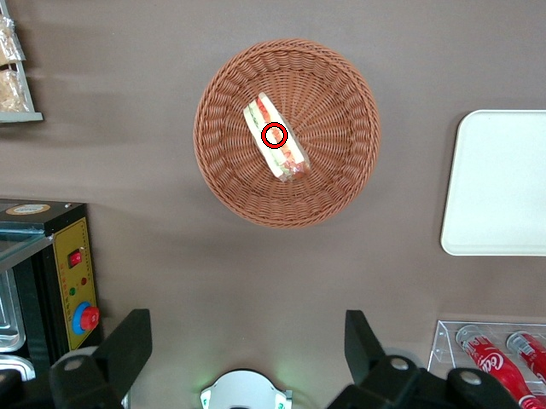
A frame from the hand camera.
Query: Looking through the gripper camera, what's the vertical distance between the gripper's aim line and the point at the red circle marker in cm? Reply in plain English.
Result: In the wrist camera image, the vertical offset of the point at the red circle marker from the gripper's pointing line is 10.4 centimetres up.
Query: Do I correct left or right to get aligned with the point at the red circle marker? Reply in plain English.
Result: The lateral correction needed for the point at the red circle marker is to the right.
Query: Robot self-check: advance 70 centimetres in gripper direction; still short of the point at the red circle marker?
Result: no
